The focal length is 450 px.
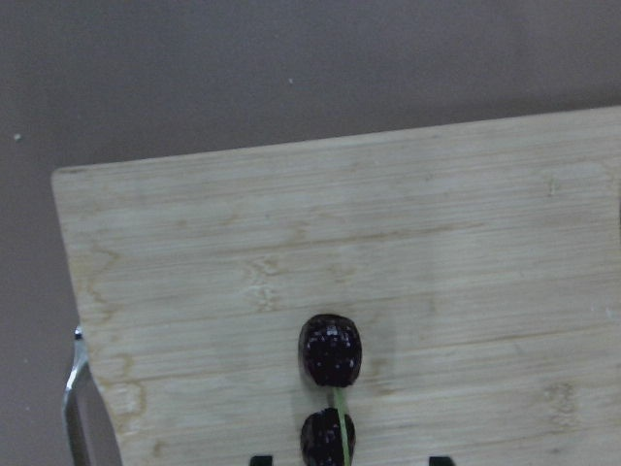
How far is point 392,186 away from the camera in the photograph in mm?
167

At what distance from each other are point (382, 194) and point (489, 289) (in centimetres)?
5.7

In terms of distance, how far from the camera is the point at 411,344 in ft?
0.579

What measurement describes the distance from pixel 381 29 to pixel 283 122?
0.053 m

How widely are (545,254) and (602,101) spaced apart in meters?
0.069

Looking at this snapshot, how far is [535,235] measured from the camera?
17.2 centimetres

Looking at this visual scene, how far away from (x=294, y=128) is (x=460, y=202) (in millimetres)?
71

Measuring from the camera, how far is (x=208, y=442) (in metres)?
0.179

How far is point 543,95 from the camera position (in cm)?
18.2

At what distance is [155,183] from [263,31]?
2.85 inches

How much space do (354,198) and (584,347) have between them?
0.111m

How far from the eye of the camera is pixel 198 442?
0.586ft

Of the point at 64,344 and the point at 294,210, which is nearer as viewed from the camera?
the point at 294,210

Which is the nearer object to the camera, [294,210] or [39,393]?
[294,210]

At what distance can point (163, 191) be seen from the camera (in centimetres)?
16.5

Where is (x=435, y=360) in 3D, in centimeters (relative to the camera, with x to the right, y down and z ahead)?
(4.9, 5.1, 17.8)

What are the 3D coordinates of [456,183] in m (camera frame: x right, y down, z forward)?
(0.054, -0.018, 0.168)

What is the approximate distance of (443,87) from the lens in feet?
0.591

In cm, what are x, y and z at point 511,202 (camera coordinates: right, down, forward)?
(7.6, -1.1, 17.0)

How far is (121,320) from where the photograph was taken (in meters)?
0.171
